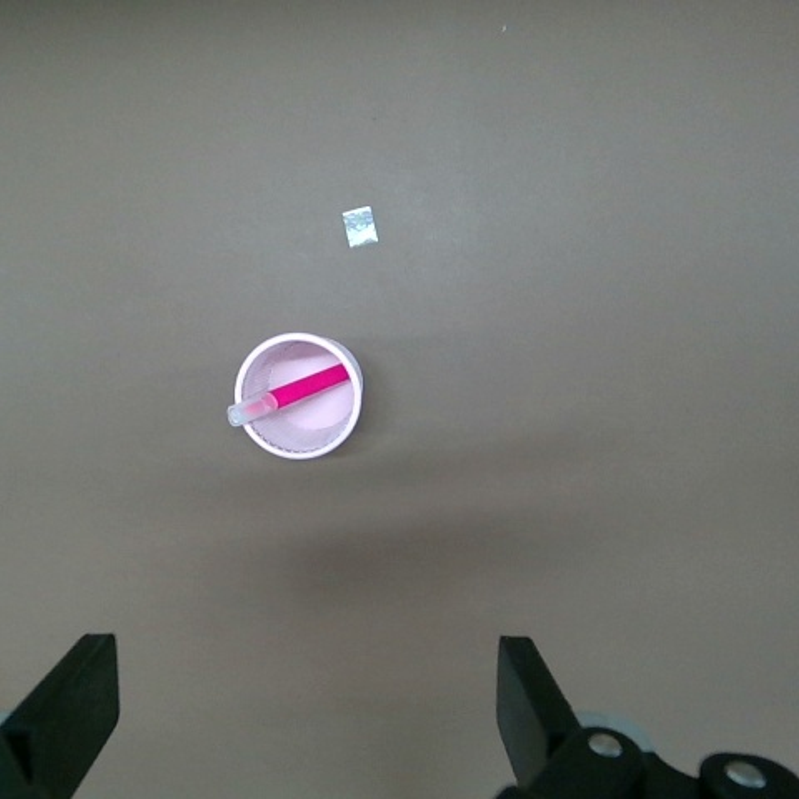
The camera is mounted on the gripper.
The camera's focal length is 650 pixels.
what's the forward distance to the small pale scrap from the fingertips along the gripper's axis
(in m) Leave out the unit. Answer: 0.377
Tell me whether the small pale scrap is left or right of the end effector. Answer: right
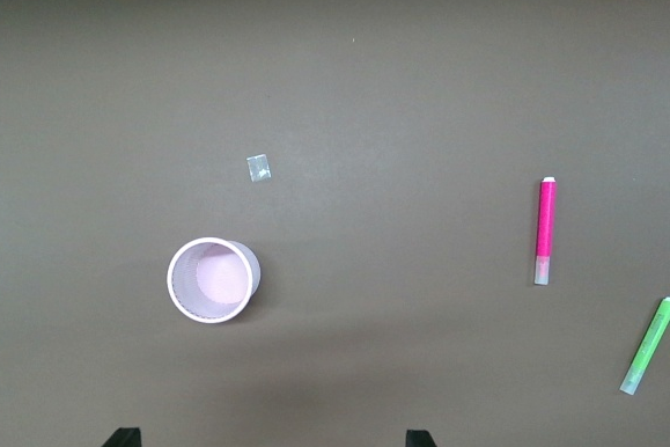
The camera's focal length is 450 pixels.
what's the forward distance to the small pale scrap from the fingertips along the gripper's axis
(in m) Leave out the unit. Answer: 0.394
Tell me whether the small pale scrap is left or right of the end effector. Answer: left
